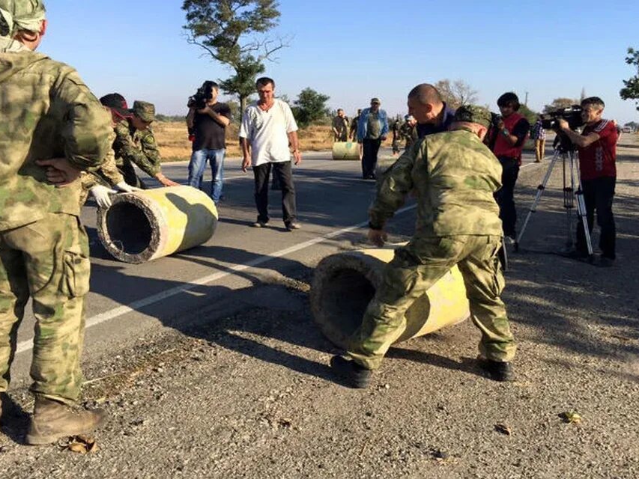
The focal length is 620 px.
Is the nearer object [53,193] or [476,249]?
[53,193]

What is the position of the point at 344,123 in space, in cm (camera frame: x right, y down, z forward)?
(112, -510, 2735)

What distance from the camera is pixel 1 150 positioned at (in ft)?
9.16

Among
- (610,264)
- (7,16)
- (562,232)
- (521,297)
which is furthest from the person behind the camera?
(562,232)

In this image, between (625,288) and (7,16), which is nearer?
(7,16)

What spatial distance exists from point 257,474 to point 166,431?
62 cm

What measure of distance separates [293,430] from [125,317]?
2.15 m

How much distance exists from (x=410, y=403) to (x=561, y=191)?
452 inches

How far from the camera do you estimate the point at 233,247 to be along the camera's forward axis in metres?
7.36

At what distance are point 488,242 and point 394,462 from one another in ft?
4.67

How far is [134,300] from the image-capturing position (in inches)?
207

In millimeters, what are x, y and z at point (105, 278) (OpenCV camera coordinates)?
(-2043, 368, 5908)

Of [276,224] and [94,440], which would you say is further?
[276,224]

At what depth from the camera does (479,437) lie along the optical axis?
322cm

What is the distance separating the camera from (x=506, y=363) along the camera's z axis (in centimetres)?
392

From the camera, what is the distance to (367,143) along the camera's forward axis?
15.0m

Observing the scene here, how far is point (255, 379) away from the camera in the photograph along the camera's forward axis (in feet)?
12.5

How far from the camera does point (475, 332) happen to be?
4.80 metres

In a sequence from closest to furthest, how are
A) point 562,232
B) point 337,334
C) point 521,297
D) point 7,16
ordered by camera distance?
1. point 7,16
2. point 337,334
3. point 521,297
4. point 562,232

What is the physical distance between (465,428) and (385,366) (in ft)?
2.86

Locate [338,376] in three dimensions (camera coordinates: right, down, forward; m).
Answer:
(0.12, 0.86, 3.91)

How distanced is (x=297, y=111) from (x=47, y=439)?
1841 inches

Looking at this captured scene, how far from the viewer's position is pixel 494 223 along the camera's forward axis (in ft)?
12.0
